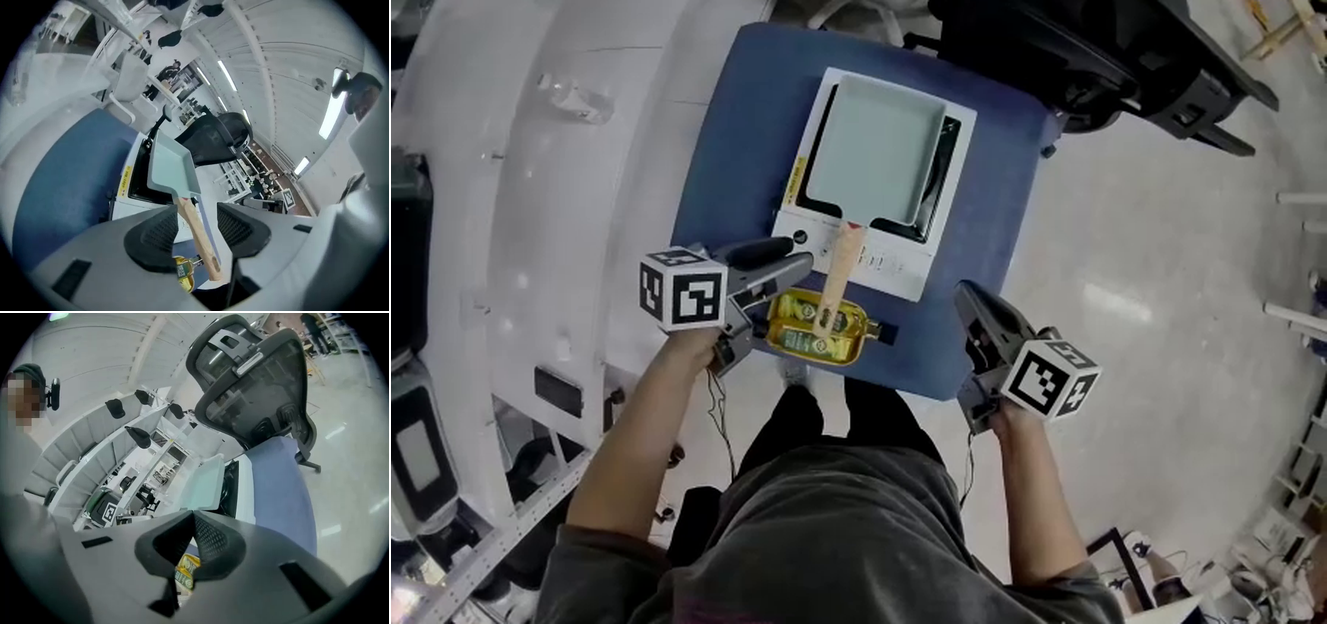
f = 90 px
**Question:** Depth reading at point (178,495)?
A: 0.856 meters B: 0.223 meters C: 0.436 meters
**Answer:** A

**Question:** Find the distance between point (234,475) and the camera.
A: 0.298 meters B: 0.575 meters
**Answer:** A

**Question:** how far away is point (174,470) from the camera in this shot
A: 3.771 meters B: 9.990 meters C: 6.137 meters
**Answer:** A

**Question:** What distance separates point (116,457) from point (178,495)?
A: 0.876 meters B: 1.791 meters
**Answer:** A

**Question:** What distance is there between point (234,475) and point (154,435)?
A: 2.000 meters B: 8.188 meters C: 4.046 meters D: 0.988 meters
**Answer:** C

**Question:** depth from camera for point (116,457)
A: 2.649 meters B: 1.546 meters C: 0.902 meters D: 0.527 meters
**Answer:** C

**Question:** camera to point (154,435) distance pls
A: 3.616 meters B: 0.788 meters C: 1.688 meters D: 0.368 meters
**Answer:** A

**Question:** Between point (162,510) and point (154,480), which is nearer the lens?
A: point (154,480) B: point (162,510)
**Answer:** B

